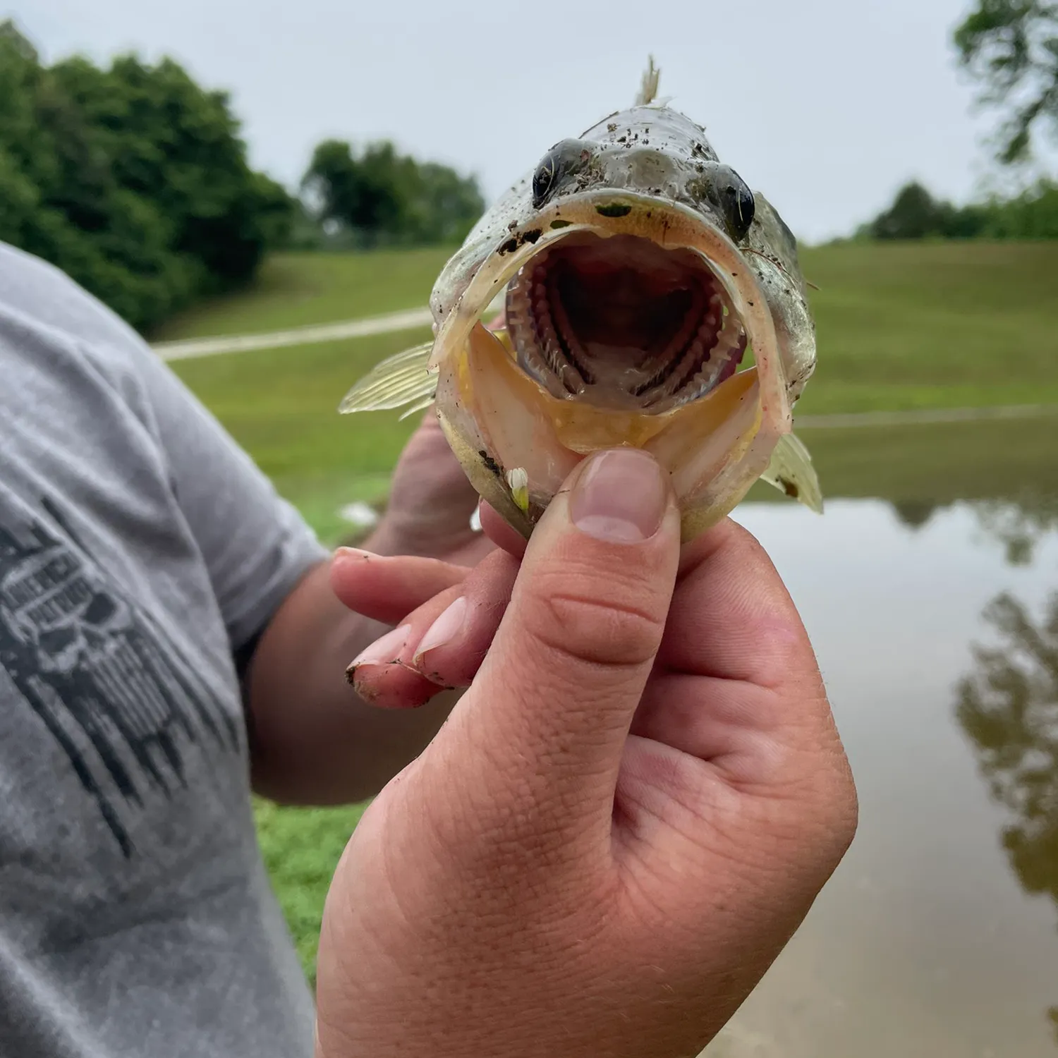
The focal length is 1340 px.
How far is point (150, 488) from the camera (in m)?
0.311
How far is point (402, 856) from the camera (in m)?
0.214
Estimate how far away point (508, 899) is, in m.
0.210
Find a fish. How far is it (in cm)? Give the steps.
Pixel: (618, 327)
Endpoints: (343, 412), (795, 259)
Apparent size = √((795 − 343)² + (412 − 259)²) = 477 px
Actual size ≈ 8.3 cm
Depth = focal length × actual size ÷ apparent size = 1340 × 8.3 ÷ 477 = 23.3 cm
